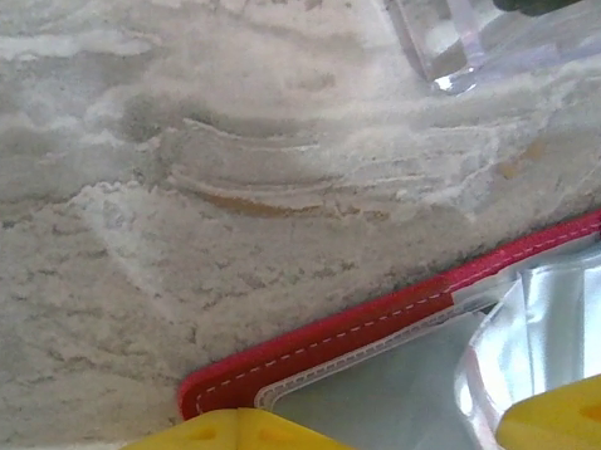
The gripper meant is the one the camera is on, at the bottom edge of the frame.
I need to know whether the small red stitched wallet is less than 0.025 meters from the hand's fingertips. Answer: Yes
